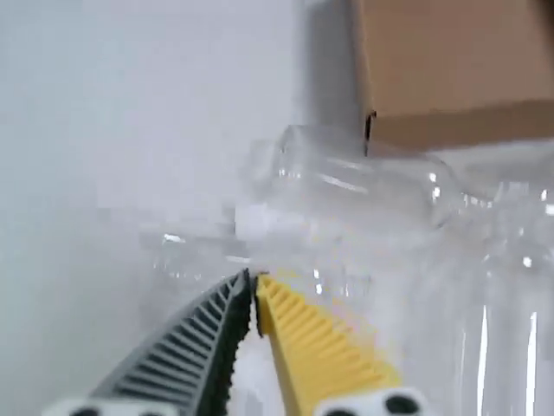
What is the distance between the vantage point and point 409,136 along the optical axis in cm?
22.6

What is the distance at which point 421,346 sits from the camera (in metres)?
0.20

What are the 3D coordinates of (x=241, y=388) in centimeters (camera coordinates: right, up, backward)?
(-2.0, -9.8, -21.5)

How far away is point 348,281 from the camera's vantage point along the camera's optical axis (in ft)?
0.73

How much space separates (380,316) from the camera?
0.697ft

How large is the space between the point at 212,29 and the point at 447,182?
213 mm

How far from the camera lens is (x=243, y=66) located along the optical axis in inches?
11.44

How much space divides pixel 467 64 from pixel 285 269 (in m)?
0.18

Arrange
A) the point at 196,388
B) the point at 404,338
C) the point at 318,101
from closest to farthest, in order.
the point at 196,388 < the point at 404,338 < the point at 318,101

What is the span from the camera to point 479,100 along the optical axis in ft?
0.82

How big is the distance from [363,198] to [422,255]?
0.05 metres

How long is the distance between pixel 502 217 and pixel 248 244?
0.15 meters

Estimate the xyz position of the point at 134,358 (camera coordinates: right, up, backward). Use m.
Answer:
(-0.031, -0.033, -0.086)

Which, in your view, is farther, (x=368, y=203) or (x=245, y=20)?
(x=245, y=20)

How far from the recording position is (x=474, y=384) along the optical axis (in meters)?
0.20

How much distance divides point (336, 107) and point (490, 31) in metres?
0.12

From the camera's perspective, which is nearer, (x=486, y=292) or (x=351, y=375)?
(x=351, y=375)

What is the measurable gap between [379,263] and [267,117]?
124 millimetres

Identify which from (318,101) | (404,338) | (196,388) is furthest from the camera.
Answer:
(318,101)

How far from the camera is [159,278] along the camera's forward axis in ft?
0.80

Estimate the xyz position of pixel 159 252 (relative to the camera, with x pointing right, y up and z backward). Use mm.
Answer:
(-75, -27, -248)

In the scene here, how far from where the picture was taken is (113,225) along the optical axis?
0.26 meters

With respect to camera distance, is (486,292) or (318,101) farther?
(318,101)
